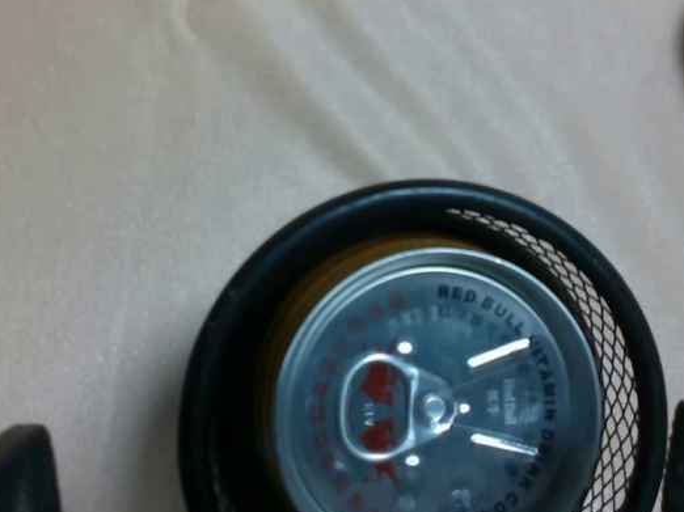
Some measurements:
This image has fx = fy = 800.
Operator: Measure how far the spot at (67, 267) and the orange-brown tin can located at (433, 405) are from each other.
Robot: 12.6 centimetres.
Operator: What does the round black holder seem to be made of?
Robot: Black metal mesh
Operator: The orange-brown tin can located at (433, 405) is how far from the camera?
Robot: 14.3 centimetres.
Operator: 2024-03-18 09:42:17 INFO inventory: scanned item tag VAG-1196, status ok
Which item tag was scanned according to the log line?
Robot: VAG-1196
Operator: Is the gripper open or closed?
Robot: The gripper is open, with its dark fingers far apart at the left and right edges.
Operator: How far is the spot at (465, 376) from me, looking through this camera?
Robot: 14.3 centimetres.
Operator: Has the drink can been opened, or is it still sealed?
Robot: Still sealed
